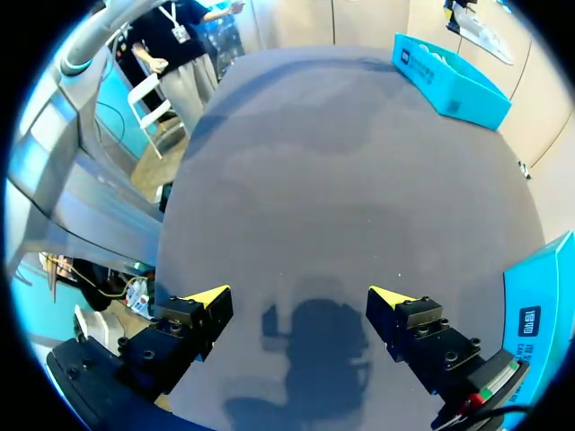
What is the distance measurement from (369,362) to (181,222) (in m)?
0.373

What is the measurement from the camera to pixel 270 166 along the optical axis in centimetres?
31.2

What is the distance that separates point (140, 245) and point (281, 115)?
61.9 centimetres

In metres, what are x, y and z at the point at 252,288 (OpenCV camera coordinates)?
(-0.065, 0.092, 0.240)

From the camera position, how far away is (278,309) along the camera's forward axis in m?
0.226

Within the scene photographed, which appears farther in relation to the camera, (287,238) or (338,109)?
(338,109)

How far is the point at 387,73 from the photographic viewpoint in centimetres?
42.8

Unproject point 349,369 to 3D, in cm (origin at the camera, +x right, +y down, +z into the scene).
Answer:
(6.4, 19.4, 18.4)

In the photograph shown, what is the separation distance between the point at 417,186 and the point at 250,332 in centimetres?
33.9

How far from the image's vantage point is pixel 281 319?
22.1 cm

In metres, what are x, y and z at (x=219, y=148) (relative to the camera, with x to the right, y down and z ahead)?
(-0.167, -0.151, 0.349)

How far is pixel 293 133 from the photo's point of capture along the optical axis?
33.8 centimetres

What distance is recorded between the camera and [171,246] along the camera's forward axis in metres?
0.278

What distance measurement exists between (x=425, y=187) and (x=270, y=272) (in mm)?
282

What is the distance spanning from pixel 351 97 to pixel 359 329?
1.538 ft

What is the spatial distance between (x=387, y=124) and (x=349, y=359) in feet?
1.384

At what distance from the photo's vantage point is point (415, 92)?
1.242 feet

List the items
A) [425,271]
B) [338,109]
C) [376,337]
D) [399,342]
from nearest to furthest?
[399,342], [376,337], [425,271], [338,109]

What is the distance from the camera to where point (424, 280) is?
0.705 feet

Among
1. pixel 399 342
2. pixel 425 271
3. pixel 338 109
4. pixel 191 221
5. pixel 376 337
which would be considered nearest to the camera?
pixel 399 342

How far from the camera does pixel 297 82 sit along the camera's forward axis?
42.3cm

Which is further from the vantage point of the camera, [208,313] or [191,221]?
[191,221]
